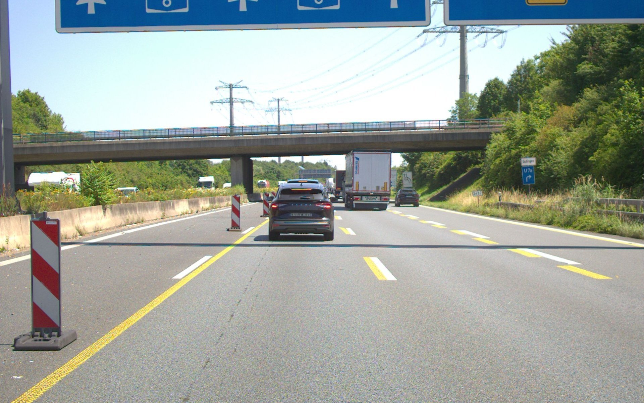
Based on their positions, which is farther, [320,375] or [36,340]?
[36,340]

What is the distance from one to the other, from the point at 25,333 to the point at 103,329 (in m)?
0.83

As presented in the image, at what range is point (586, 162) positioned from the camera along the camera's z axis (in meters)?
63.7

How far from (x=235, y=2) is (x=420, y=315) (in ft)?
54.0

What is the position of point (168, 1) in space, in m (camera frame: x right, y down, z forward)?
(-3.76, -4.82, 28.49)

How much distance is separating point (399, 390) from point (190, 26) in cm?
2105

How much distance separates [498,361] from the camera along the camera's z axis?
1010 centimetres

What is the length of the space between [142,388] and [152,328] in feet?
11.3

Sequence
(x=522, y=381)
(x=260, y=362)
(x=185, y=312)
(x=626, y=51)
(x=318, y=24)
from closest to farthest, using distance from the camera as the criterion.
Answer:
1. (x=522, y=381)
2. (x=260, y=362)
3. (x=185, y=312)
4. (x=318, y=24)
5. (x=626, y=51)

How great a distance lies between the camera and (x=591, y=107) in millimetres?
71759

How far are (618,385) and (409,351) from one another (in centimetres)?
220

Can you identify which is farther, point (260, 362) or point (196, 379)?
point (260, 362)

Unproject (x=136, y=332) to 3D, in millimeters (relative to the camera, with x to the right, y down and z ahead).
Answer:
(-1768, 1294, 11058)

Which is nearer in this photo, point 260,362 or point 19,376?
point 19,376

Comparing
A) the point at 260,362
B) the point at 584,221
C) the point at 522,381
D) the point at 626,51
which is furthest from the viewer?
the point at 626,51

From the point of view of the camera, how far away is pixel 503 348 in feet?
36.0

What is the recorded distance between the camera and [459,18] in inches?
1125

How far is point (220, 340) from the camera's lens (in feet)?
37.0

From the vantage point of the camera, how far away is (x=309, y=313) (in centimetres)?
1370

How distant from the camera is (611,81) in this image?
7923 centimetres

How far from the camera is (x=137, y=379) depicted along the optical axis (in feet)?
29.5

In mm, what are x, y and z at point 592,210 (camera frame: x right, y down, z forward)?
(10443, 478, 43952)

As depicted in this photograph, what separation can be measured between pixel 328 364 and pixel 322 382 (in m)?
0.83
